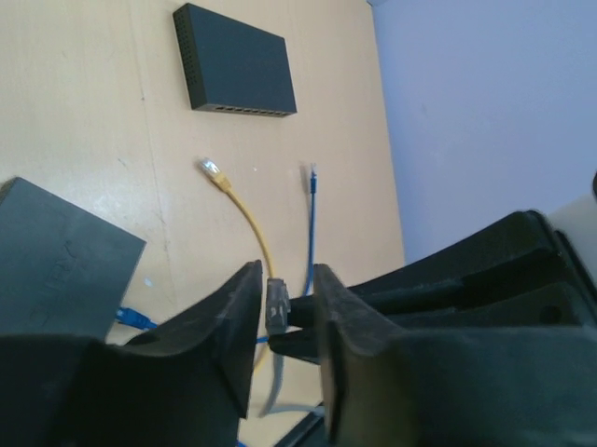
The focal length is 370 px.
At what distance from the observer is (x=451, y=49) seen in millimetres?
747

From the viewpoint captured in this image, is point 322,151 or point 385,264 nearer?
point 322,151

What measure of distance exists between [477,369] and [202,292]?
1.187 feet

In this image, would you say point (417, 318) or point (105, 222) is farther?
point (105, 222)

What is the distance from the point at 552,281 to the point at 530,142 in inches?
26.46

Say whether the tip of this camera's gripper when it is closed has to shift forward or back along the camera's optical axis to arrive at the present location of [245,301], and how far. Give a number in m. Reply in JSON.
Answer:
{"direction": "back", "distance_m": 0.039}

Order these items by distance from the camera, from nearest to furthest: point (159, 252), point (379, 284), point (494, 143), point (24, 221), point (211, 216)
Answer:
point (379, 284) → point (24, 221) → point (159, 252) → point (211, 216) → point (494, 143)

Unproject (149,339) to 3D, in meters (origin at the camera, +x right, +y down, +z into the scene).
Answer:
(-0.030, 0.022, 0.073)

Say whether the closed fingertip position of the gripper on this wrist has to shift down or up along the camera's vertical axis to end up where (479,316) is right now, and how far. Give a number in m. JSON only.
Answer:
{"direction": "down", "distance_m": 0.019}

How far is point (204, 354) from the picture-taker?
66 mm

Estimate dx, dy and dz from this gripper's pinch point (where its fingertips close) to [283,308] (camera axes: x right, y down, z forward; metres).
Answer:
(-0.002, 0.018, 0.008)

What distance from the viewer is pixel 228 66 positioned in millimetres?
391

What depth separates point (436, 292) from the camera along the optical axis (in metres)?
0.157

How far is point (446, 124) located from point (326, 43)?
0.319 metres

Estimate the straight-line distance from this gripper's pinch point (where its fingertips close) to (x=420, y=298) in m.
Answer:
0.060

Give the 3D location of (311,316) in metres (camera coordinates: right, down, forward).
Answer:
(0.004, 0.040, 0.165)

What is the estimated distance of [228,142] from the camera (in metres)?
0.416

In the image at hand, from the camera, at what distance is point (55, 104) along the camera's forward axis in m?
0.274

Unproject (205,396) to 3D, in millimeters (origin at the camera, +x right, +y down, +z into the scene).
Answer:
(-18, 31, 67)

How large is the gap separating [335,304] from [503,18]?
81.7 cm

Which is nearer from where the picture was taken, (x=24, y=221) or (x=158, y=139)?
(x=24, y=221)

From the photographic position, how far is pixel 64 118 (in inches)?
10.95

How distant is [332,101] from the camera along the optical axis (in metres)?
0.620

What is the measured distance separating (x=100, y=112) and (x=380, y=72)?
666mm

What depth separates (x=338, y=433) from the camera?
78 mm

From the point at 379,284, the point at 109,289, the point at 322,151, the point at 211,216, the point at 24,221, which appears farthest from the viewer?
the point at 322,151

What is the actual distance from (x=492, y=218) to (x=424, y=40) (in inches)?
15.91
